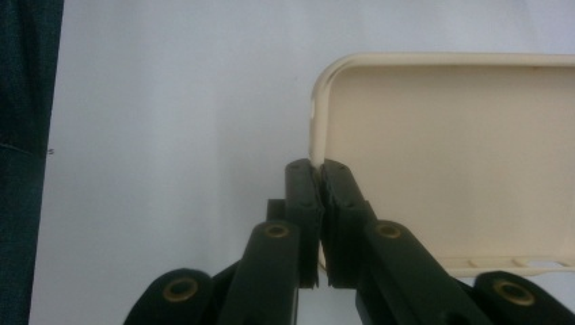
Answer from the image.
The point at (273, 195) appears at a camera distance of 7.1 in.
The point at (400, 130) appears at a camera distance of 3.6 in.
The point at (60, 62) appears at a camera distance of 6.7 in.
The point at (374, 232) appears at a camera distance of 2.5 in.
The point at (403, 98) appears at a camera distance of 3.4 in.
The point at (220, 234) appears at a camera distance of 6.6 in.
